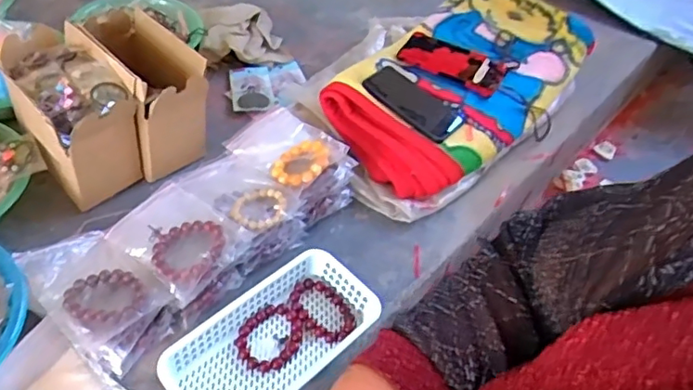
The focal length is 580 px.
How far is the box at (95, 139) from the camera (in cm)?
85.8
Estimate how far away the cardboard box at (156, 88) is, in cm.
90.8
